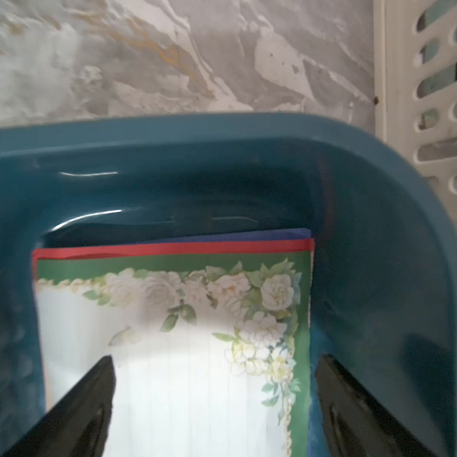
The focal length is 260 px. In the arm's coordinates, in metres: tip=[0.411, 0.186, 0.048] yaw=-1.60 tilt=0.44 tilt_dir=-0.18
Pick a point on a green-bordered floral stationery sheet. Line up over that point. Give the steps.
Green-bordered floral stationery sheet: pixel (199, 322)
Spot straight below the gripper: (217, 347)
Offset right in the image: about -0.008 m
Offset up in the image: about 0.010 m
Image right, in the arm's axes = (cos(yaw), sin(yaw)) = (cos(-1.60), sin(-1.60)) = (-0.029, -1.000)
Image up, in the arm's axes = (-sin(yaw), cos(yaw)) = (1.000, -0.029)
Move = offset right * image right + offset up * image up = -0.008 * (-0.029, -1.000) + 0.010 * (1.000, -0.029) = (0.010, 0.008) m
New position = tip + move = (0.411, 0.186) + (0.010, 0.008) = (0.421, 0.194) m
Distance to move = sqrt(0.010^2 + 0.008^2) = 0.013 m
Lined up before moving (within 0.02 m)? 0.013 < 0.02, so yes
